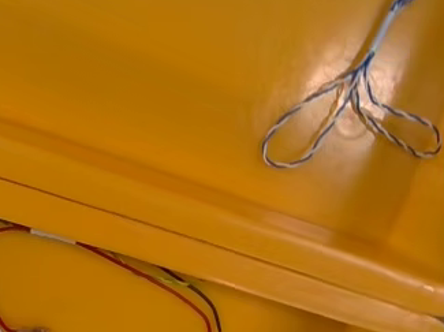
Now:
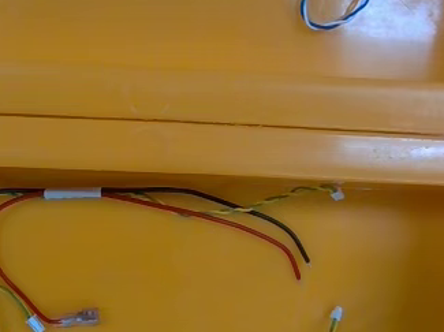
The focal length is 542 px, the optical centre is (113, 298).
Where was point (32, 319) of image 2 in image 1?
out of view
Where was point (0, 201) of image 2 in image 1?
out of view
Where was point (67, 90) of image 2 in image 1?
[77, 183]
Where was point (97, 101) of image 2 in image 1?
[97, 197]
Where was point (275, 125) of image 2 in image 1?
[217, 246]
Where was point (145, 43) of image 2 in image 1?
[140, 137]
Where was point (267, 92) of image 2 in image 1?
[218, 222]
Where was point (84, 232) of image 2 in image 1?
[54, 268]
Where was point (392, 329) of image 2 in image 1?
out of view
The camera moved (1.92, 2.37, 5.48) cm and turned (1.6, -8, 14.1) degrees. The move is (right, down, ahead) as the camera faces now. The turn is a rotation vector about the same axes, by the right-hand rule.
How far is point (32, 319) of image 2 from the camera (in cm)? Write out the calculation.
Match in image 1: out of view, so can't triangulate
Depth ≈ 24.1 cm
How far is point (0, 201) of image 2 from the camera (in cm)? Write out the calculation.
Match in image 1: out of view, so can't triangulate
Depth ≈ 23.0 cm
